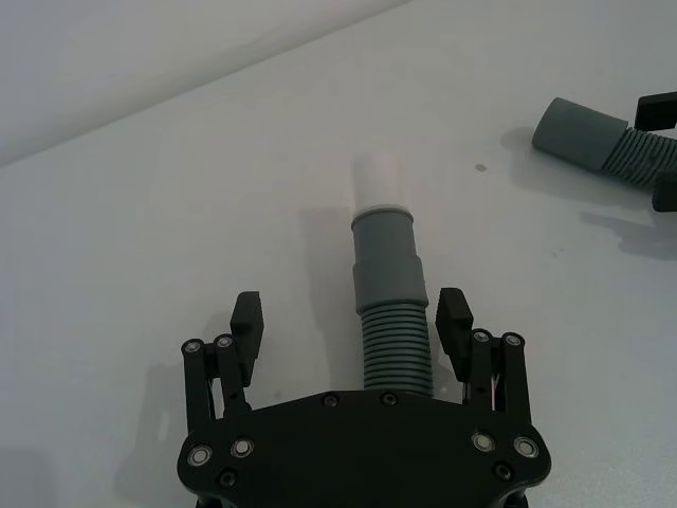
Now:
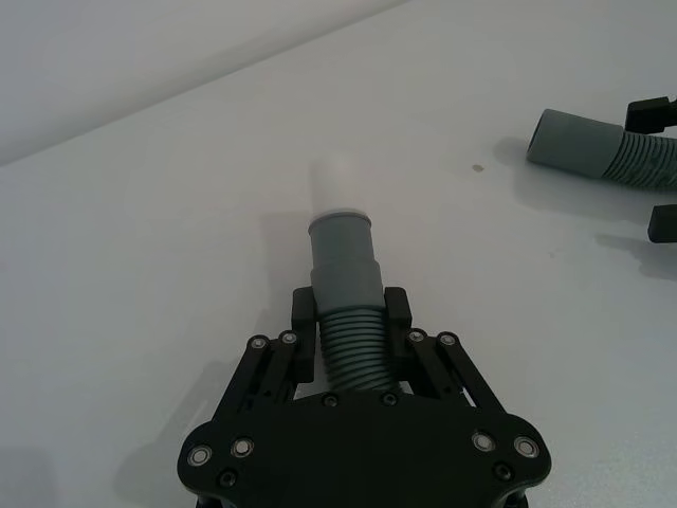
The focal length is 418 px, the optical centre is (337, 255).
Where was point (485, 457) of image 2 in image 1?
on the gripper
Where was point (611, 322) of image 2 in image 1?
[615, 318]
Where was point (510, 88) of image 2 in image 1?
[513, 79]
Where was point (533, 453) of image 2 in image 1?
on the gripper
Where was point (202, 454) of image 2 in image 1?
on the gripper
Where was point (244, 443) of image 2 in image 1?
on the gripper
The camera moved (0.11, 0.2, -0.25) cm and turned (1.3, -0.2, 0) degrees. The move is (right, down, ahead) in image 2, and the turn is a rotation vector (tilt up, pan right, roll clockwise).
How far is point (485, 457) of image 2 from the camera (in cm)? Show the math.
In image 1: it moves with the camera, so can't triangulate
Depth by eye: about 8.5 cm
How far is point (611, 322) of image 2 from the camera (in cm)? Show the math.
In image 1: (615, 318)
Lens distortion: small
Without the rotation = (615, 318) rotated by (-1.3, 0.2, 0) degrees = (618, 328)
Parallax in x = 618 - 611 = 7 px, too small to triangulate
Depth by eye: about 16.4 cm
